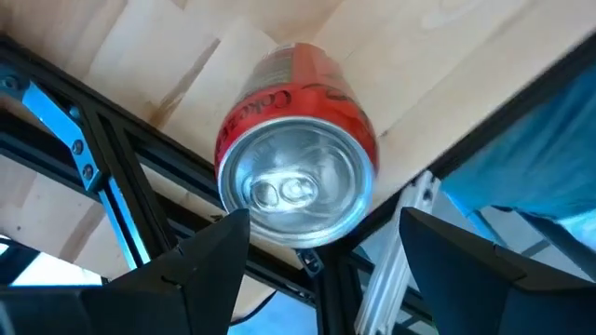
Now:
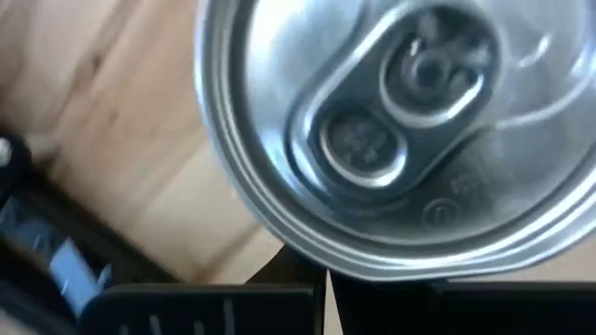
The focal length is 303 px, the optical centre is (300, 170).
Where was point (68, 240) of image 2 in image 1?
[33, 82]
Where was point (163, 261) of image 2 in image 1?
[125, 104]
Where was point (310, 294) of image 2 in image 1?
on the gripper
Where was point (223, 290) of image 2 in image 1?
on the gripper
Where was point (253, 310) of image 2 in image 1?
on the gripper
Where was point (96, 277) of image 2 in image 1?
[67, 112]
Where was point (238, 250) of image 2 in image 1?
[187, 91]
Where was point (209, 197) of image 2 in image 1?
[153, 42]
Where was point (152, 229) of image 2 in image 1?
[108, 75]
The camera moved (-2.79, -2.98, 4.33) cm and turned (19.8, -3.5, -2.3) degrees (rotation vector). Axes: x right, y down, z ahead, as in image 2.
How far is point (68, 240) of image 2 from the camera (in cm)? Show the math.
In image 1: (33, 82)
Lens distortion: small
Without the rotation = (33, 82) rotated by (-19.8, 3.5, 2.3) degrees = (76, 181)
Parallax in y = 181 - 240 = -59 px
Pixels from centre = 181 - 170 = 11 px
Depth = (focal length * move down - pixels from centre * move ahead) / parallax = (303 * (-2.98) - 11 * 4.33) / (-59) = (-902.94 - 47.63) / (-59) = -950.57 / (-59) = 16.1 cm
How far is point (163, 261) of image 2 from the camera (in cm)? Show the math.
In image 1: (125, 104)
Lens distortion: small
Without the rotation = (125, 104) rotated by (-19.8, 3.5, 2.3) degrees = (152, 204)
Parallax in y = 204 - 261 = -57 px
Pixels from centre = 204 - 170 = 34 px
Depth = (focal length * move down - pixels from centre * move ahead) / parallax = (303 * (-2.98) - 34 * 4.33) / (-57) = (-902.94 - 147.22) / (-57) = -1050.16 / (-57) = 18.4 cm
